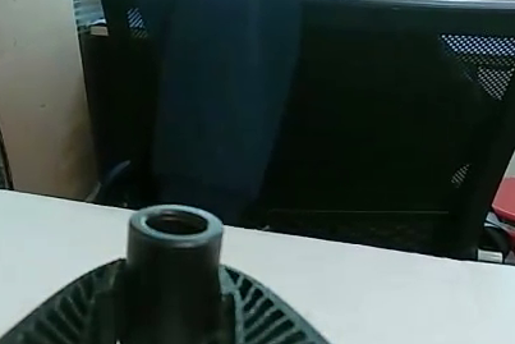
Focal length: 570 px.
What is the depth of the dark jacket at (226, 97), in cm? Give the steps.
Physical span ≈ 15.2 cm
Edge pixels: (159, 97), (286, 97)
Span in the image = 286 - 159 = 127 px
Depth = focal length * physical span / span in the image = 570 * 15.2 / 127 = 68.2 cm
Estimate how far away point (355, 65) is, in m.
0.671
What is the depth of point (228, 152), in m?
0.699
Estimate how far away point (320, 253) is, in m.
0.428
